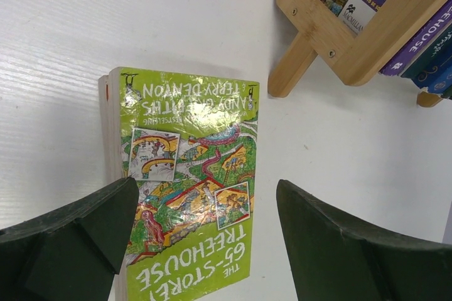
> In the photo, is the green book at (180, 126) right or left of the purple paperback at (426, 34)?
left
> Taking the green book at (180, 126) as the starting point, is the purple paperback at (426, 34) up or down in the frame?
up
